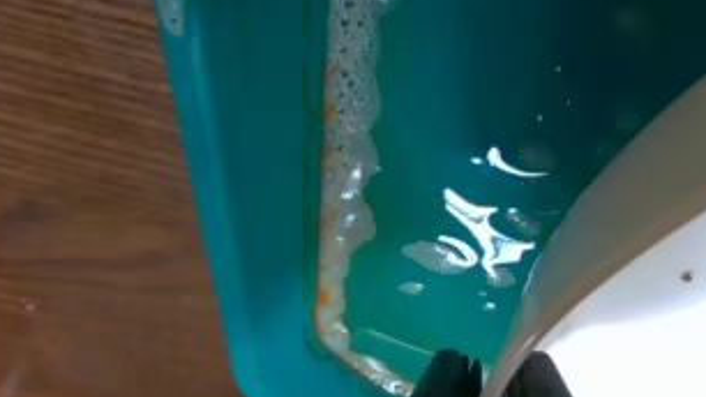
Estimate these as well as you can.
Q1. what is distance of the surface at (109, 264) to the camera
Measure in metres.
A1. The camera sees the surface at (109, 264) at a depth of 0.160 metres.

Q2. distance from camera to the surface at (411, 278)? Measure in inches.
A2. The z-distance from the camera to the surface at (411, 278) is 5.1 inches.

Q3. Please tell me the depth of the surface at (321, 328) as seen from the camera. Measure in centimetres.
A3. Relative to the camera, the surface at (321, 328) sits at a depth of 15.0 centimetres.

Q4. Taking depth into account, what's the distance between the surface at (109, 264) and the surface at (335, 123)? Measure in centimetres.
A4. The vector from the surface at (109, 264) to the surface at (335, 123) has a length of 7.9 centimetres.

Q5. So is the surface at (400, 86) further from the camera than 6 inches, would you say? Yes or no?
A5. No.

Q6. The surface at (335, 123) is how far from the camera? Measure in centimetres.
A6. The range from the camera to the surface at (335, 123) is 9.8 centimetres.

